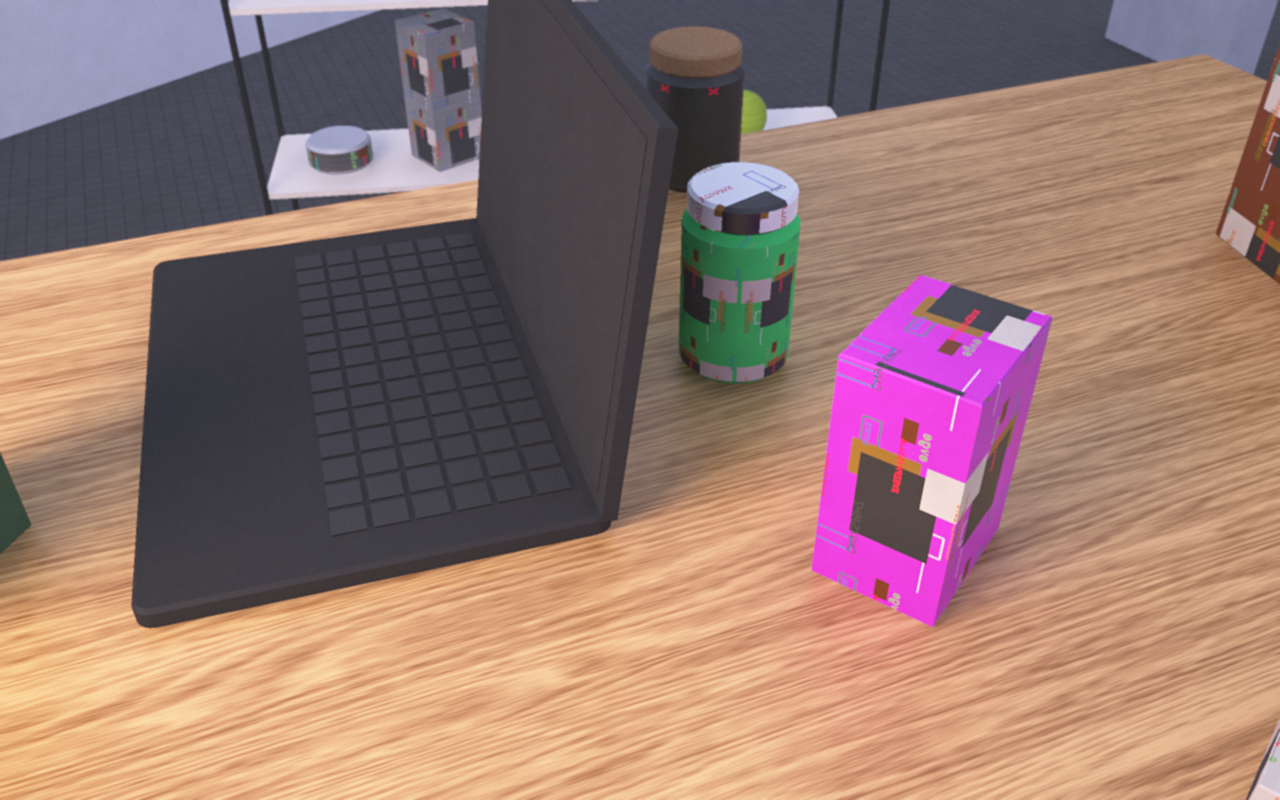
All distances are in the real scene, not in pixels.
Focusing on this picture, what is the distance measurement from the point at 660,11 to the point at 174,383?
316.6 cm

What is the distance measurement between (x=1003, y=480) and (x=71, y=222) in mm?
2381

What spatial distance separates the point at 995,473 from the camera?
1.576 feet

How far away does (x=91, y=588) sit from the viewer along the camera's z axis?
503 millimetres

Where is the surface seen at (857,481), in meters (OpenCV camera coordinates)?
(0.089, 0.034, 0.469)

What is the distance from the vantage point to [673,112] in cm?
77.6

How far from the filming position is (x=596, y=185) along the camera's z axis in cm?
49.4

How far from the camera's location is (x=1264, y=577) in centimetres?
51.0

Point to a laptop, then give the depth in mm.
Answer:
[415, 357], 627 mm

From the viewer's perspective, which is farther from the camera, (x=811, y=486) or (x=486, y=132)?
(x=486, y=132)

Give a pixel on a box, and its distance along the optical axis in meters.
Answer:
[925, 443], 0.439 meters

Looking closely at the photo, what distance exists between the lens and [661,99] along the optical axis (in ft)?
2.547

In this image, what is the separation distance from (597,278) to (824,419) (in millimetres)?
166

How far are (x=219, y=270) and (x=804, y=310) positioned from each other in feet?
1.180

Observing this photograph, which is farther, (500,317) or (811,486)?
(500,317)

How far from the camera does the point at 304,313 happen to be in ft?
2.169

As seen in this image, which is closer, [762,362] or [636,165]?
[636,165]

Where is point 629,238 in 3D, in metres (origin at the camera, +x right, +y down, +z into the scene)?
(-0.004, -0.065, 0.456)

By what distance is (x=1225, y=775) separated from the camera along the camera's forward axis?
42.7cm
